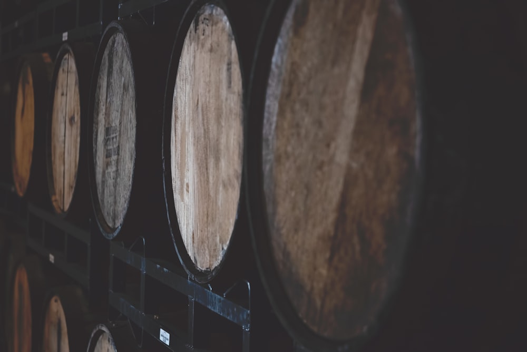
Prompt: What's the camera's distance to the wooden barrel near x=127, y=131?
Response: Approximately 2.15 m.

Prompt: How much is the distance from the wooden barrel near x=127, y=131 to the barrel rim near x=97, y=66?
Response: Approximately 0.30 m.

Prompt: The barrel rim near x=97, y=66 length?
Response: Approximately 0.57 m.

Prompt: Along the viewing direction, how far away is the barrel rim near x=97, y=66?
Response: Approximately 2.36 m.

